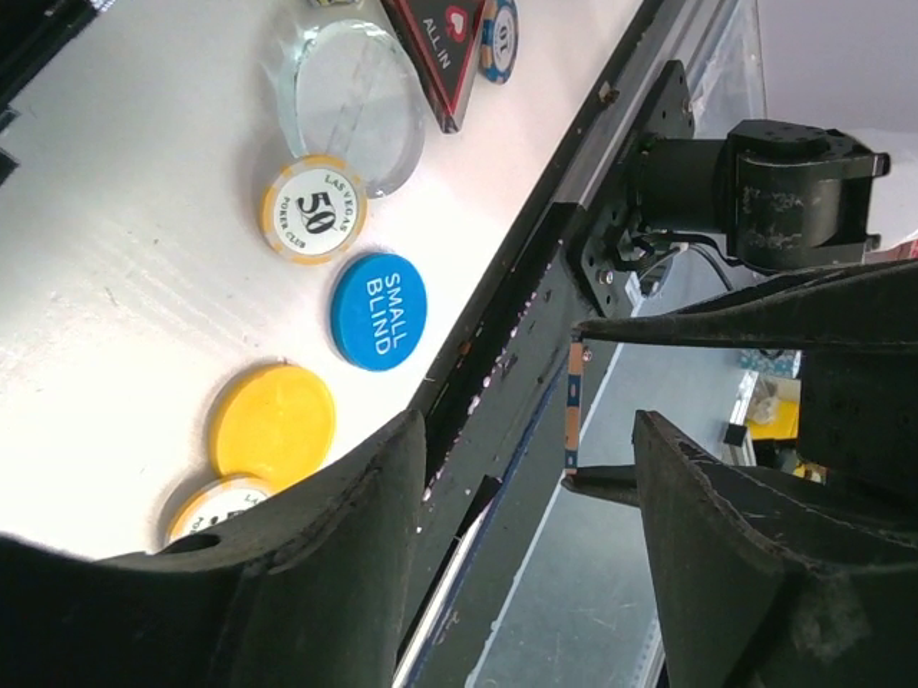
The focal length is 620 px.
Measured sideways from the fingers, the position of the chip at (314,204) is 76 mm to the left.
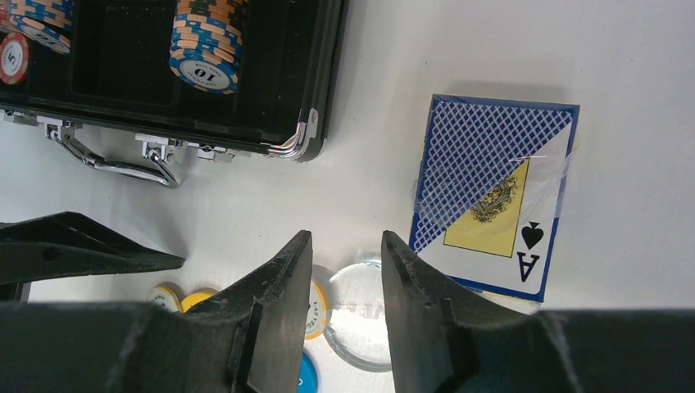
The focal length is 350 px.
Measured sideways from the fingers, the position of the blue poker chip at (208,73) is 81 mm to the left.
